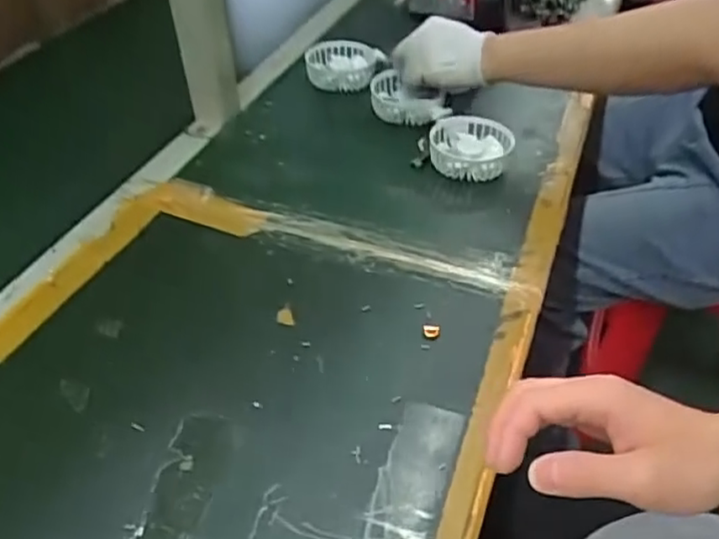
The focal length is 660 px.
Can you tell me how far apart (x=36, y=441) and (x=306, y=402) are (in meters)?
0.19

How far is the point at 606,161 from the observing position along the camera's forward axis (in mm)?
1111

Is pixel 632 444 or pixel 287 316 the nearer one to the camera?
pixel 632 444

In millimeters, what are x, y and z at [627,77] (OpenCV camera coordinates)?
(292, -209, 721)

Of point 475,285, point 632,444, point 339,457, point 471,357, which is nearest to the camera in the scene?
point 632,444

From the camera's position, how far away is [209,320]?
0.56 meters

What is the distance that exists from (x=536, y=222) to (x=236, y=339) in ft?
1.03

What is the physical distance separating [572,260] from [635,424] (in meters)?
0.60

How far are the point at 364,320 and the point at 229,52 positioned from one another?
1.127ft

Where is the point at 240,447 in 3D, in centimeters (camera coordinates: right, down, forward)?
(-8.2, 12.4, 45.8)

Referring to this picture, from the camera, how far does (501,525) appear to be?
529 mm

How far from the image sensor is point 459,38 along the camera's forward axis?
2.598 ft

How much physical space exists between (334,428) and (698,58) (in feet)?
1.84

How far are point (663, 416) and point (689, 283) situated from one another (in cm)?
63.2

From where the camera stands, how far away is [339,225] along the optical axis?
2.127 ft

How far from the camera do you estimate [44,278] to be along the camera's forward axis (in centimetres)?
59.9

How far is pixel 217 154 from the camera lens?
2.393ft

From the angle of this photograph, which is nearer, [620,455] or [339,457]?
[620,455]

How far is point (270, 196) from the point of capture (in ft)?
2.37

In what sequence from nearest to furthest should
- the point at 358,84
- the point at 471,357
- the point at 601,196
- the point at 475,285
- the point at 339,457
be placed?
the point at 339,457 → the point at 471,357 → the point at 475,285 → the point at 358,84 → the point at 601,196

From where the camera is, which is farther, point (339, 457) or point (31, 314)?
point (31, 314)

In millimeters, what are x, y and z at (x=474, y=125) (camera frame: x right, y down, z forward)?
(130, -161, 745)

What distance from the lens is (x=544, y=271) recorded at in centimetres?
60.5
